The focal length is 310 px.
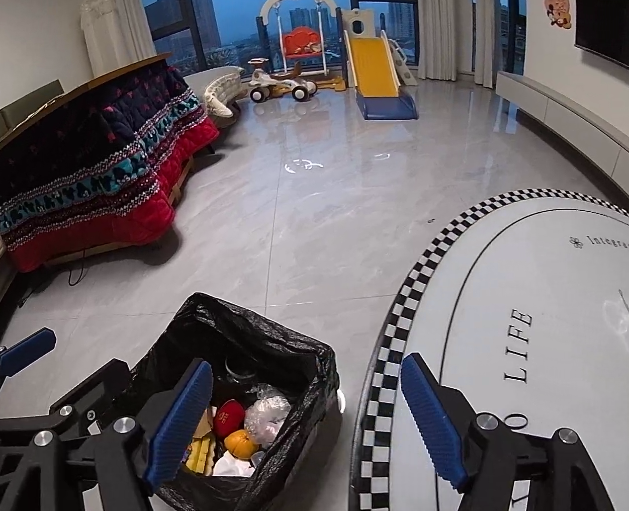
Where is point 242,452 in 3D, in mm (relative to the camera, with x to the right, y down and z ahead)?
(-143, 388, 509)

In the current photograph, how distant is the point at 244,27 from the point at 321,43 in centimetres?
103.3

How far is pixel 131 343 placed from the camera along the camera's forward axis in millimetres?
776

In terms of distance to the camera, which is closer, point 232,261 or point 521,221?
point 521,221

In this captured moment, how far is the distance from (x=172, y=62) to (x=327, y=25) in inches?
73.54

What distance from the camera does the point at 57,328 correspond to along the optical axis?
836 mm

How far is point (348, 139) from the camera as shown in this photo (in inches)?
65.07

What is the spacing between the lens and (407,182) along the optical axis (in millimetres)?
1254

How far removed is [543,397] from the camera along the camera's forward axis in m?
0.19

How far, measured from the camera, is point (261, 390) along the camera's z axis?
0.60 meters

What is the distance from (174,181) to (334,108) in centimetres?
139.3

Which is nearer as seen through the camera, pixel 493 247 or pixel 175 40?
pixel 493 247

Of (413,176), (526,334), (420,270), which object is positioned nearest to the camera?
(526,334)

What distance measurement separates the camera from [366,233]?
1.03 meters

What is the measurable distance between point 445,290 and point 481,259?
0.237ft

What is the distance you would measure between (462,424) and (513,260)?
1.016 feet

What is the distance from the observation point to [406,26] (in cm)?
267.0

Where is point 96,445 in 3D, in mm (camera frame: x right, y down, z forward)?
(-58, 49, 54)

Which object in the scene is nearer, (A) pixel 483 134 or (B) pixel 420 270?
(B) pixel 420 270

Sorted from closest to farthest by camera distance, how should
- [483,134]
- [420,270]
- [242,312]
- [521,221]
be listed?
1. [420,270]
2. [521,221]
3. [242,312]
4. [483,134]

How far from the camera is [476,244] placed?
334mm

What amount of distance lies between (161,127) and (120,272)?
621mm

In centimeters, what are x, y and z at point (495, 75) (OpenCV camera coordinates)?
(208.9, -214.2, 267.7)
